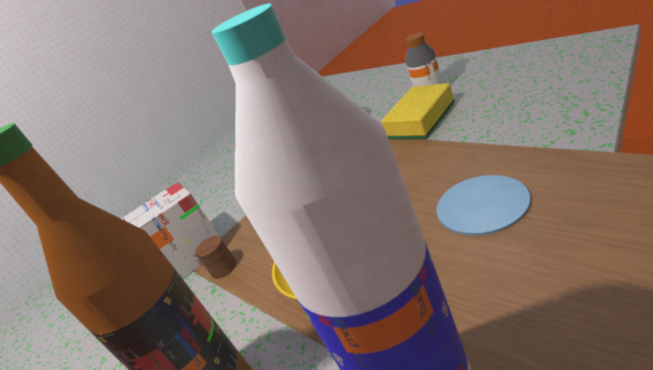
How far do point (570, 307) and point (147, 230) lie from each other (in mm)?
484

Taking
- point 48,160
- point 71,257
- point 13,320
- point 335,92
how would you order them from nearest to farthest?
point 335,92 → point 71,257 → point 13,320 → point 48,160

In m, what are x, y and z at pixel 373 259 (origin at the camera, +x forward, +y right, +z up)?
(0.229, 0.024, -0.038)

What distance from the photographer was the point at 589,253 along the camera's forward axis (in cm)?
40.7

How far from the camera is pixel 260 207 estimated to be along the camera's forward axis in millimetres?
216

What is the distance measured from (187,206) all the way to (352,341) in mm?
402

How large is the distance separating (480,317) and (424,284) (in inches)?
6.67

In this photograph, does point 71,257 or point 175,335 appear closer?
point 71,257

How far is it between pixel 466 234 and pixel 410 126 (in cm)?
24.5

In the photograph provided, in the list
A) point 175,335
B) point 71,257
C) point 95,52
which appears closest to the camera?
point 71,257

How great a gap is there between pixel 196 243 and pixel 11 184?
34.5 cm

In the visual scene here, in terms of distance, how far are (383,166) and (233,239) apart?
0.477 meters

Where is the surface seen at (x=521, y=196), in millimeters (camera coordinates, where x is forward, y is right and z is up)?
(494, 215, -13)

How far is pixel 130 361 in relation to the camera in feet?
1.140

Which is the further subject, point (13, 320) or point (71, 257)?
point (13, 320)

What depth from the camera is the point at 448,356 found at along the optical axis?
28.9cm

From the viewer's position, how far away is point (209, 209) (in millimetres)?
771

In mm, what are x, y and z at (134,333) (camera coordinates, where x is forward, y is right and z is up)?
(332, -142, -110)

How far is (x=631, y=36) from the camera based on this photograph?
0.698m

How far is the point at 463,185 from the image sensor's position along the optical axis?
0.550 meters

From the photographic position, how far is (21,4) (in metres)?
0.751

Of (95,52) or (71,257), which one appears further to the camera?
(95,52)

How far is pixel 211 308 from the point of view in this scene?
0.550 meters
